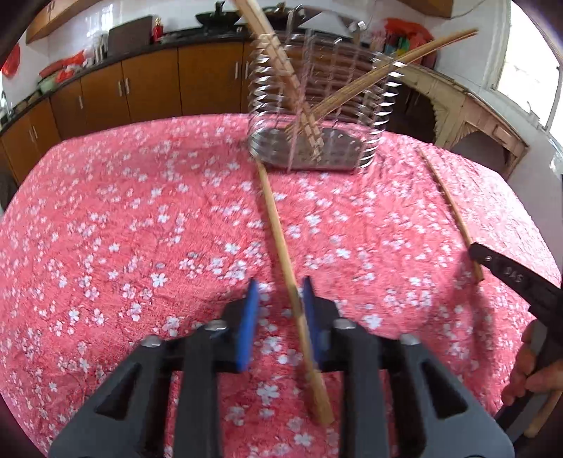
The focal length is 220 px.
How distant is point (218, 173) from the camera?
0.642 feet

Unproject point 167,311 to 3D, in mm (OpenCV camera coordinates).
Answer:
(-68, 49, 110)

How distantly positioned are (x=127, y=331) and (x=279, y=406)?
0.098 meters

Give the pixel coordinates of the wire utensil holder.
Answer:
(317, 106)

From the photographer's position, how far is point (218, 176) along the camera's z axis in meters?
0.192

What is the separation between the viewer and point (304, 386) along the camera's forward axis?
94 mm

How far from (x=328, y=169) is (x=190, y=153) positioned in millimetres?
150

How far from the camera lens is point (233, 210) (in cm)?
16.7

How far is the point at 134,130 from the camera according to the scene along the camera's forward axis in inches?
9.78

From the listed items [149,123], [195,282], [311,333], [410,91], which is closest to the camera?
[311,333]

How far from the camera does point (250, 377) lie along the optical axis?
0.094m

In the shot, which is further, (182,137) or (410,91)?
(410,91)

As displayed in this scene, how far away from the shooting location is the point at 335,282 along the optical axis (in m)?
0.137

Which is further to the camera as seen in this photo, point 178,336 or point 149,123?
point 149,123

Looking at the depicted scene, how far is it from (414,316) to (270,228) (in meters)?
0.126

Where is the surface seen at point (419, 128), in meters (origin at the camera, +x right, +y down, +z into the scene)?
(0.779, -0.564, 0.942)

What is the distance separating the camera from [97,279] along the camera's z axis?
0.111 meters

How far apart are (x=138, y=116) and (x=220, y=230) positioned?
1436 mm
